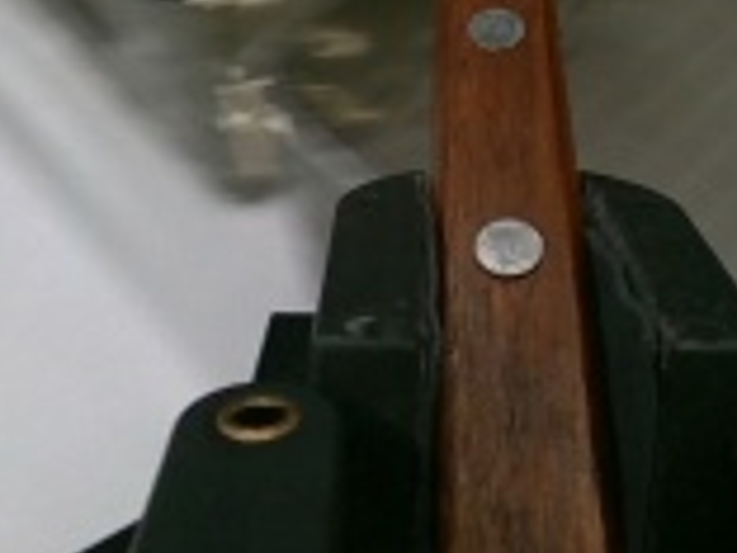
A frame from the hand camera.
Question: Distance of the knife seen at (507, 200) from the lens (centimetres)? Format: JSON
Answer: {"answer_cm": 8.9}

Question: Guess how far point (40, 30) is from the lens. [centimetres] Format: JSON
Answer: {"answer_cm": 26.8}

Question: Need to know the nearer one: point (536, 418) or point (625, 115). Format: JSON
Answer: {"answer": "point (536, 418)"}

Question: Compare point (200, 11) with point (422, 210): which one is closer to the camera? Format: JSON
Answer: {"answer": "point (422, 210)"}

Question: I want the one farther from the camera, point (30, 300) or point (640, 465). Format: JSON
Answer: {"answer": "point (30, 300)"}

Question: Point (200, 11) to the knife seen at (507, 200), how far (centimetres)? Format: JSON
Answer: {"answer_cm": 10.5}

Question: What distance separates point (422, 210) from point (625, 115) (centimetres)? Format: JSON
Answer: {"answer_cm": 16.3}

